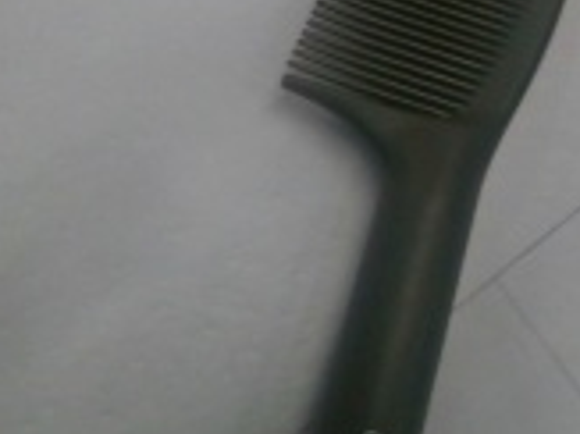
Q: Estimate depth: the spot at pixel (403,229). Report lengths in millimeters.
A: 150 millimeters
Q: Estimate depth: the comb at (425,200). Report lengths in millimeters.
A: 152 millimeters
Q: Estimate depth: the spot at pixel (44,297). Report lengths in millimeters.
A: 146 millimeters
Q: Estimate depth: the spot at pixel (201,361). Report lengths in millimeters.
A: 151 millimeters
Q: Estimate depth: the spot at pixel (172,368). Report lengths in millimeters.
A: 149 millimeters
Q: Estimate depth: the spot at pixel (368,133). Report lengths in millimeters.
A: 157 millimeters
